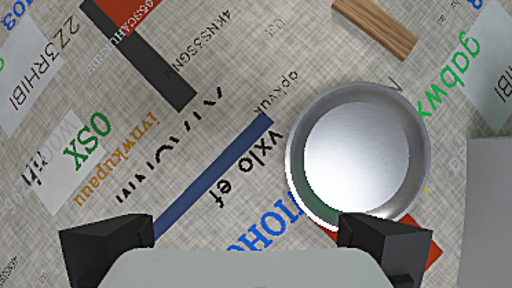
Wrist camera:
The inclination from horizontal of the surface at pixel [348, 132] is 0 deg.
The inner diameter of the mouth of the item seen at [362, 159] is 0.130 m.
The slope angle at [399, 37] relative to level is 0 deg.
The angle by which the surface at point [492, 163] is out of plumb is 0 deg.
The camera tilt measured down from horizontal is 86 deg.
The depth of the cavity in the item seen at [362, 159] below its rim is 0.013 m.
